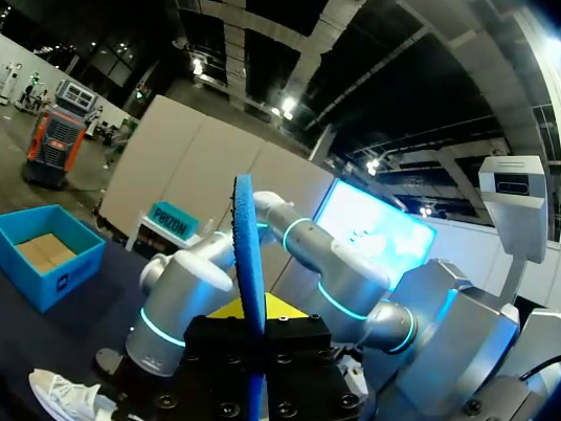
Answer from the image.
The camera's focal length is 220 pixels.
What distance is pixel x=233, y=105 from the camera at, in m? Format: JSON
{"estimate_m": 6.56}
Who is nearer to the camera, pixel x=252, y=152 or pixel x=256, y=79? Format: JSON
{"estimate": "pixel x=252, y=152"}
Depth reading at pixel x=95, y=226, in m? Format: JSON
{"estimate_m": 2.12}
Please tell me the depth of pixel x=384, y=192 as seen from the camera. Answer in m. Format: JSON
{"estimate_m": 6.97}
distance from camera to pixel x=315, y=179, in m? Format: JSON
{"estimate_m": 2.21}
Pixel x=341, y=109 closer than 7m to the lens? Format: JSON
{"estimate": true}
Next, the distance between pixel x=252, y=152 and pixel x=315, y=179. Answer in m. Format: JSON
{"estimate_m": 0.70}
